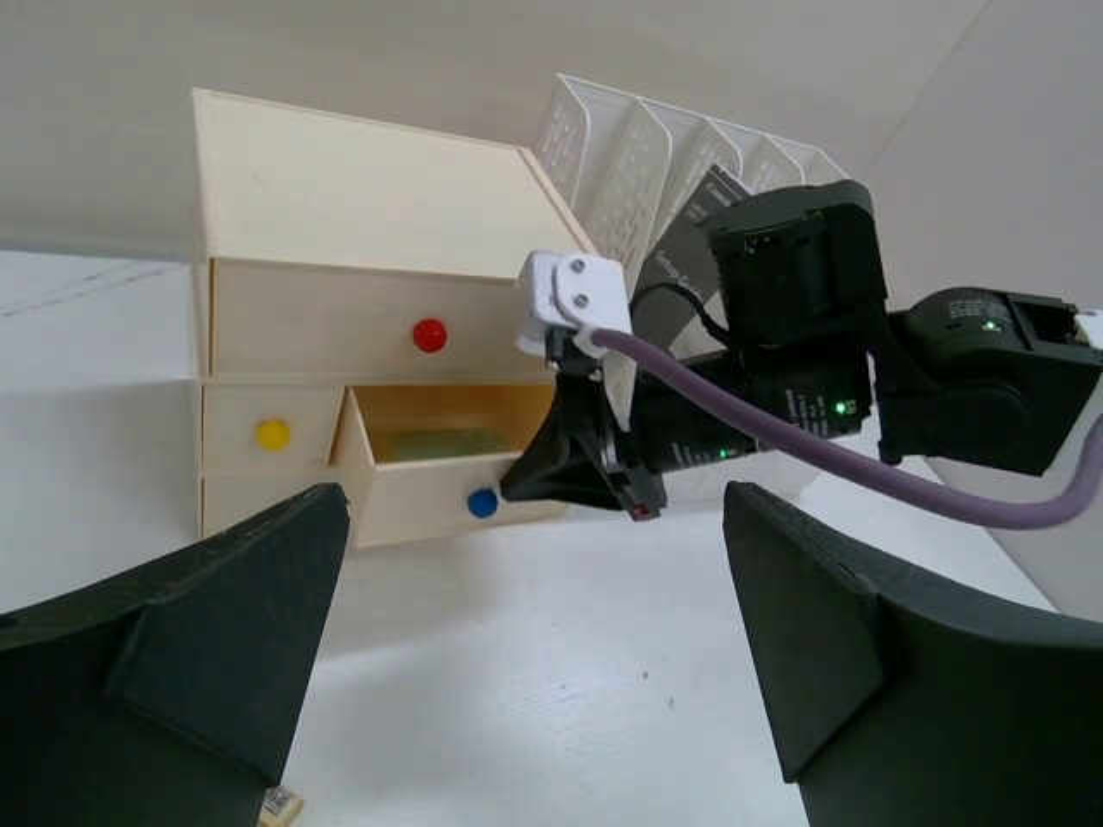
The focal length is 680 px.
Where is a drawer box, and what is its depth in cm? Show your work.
Location: (243, 414)
Endpoints: (204, 427), (335, 427)
Apparent size = 335 - 204 = 131 px
Actual size ~ 7.2 cm
Depth = focal length * actual size / apparent size = 680 * 7.2 / 131 = 37.4 cm
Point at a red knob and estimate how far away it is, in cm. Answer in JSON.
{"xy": [431, 335], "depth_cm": 37.7}
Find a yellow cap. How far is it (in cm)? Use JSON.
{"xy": [273, 435], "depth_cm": 39.1}
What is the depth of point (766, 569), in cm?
11.8
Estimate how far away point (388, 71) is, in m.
0.611
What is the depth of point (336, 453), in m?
0.430
